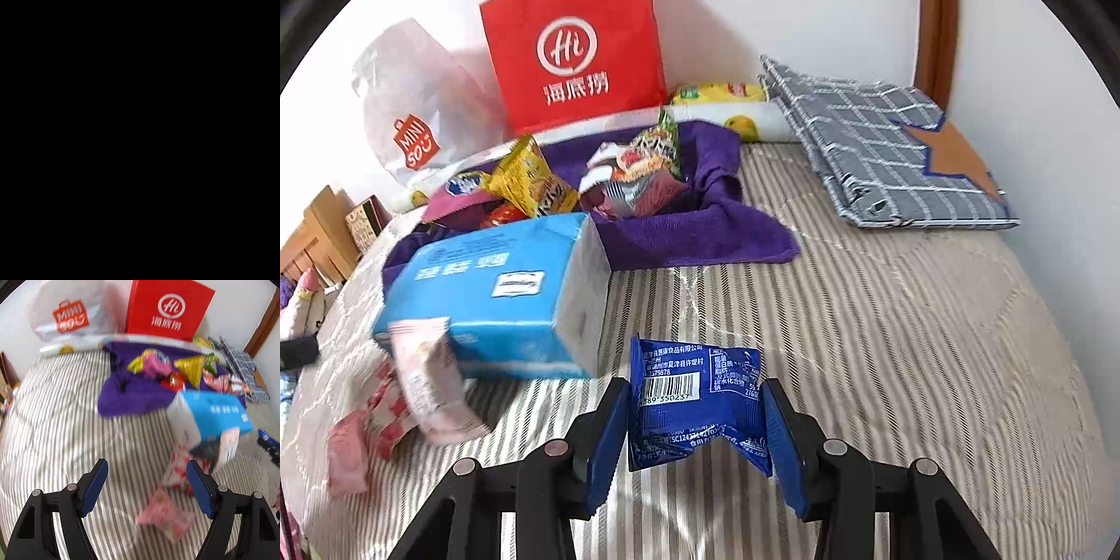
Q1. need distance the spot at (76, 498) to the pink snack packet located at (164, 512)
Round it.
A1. 11cm

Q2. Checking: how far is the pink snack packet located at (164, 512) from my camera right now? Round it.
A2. 12cm

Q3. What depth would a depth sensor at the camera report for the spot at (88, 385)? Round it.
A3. 25cm

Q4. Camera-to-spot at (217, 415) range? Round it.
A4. 18cm

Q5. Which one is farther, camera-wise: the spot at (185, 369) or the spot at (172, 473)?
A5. the spot at (185, 369)

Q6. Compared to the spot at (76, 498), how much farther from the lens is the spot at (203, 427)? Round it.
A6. 10cm

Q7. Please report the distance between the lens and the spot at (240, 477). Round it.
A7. 19cm

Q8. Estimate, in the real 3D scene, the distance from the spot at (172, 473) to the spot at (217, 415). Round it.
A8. 11cm

